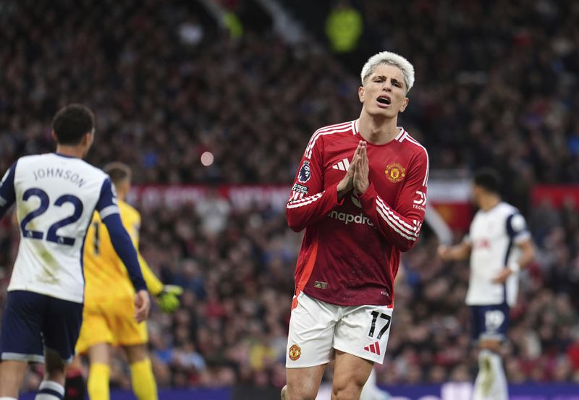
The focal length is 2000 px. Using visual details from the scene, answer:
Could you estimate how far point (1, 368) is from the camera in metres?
13.2

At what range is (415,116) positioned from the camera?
45.3 m

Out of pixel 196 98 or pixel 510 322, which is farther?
pixel 196 98

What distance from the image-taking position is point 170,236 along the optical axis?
3372 cm

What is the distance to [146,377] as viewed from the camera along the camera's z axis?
1692cm

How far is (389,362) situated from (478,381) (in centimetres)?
958

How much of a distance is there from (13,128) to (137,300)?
2026cm

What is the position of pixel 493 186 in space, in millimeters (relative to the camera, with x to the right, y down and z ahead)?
(2209, -141, 21656)

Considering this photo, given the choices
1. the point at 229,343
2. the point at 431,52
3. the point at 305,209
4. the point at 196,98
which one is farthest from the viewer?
the point at 431,52

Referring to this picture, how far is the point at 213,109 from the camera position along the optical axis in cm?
3956

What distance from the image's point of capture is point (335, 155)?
12.5m

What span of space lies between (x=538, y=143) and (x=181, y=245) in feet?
38.2

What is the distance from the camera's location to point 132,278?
45.3ft

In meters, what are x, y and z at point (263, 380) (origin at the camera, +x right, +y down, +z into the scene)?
(-0.35, 2.47, 27.23)

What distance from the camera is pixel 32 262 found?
13.4 meters

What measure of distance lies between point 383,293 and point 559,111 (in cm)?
3340

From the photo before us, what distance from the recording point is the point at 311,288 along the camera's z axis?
40.6 ft

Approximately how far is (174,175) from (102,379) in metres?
18.8

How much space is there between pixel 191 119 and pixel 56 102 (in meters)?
4.21

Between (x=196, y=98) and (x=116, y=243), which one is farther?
(x=196, y=98)

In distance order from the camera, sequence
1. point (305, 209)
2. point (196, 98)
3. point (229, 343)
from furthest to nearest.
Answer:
1. point (196, 98)
2. point (229, 343)
3. point (305, 209)

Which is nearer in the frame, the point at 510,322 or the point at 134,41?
the point at 510,322

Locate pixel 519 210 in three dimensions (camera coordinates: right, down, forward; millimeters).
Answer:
(4695, 207, 40812)
